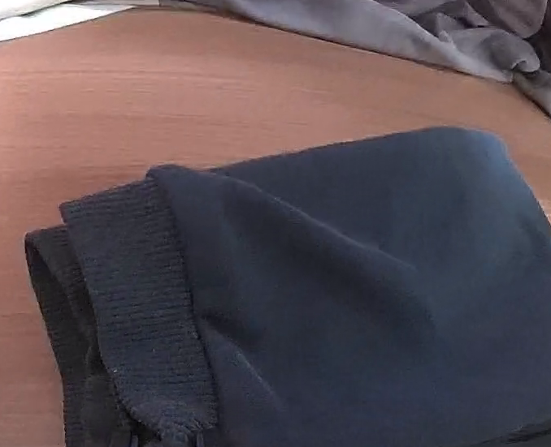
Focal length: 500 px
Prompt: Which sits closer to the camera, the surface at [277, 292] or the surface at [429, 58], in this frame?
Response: the surface at [277, 292]

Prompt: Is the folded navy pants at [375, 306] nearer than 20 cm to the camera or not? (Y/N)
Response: Y

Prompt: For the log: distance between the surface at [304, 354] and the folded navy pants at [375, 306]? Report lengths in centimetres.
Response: 2.8 cm

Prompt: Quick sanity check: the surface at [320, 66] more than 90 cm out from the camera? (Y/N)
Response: N

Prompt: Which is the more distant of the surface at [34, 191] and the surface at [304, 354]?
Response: the surface at [34, 191]

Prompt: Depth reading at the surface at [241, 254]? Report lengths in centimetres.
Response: 13.1 cm

